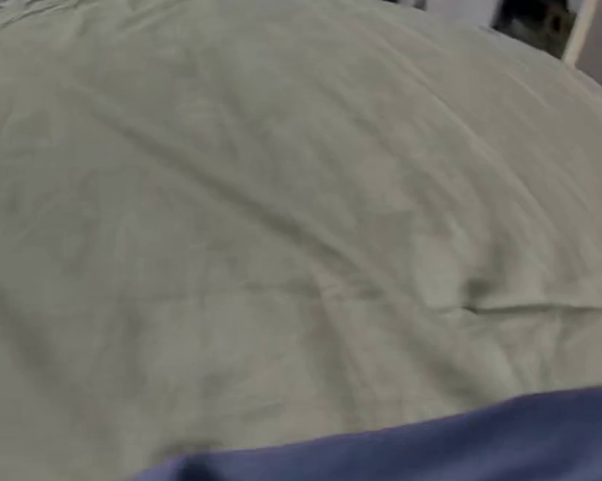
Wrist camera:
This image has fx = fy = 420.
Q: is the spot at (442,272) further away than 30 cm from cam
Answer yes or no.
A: No
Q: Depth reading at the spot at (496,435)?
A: Its depth is about 12.6 cm.
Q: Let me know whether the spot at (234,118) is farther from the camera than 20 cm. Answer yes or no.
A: Yes
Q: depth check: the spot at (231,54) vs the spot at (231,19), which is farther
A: The farther one is the spot at (231,19).
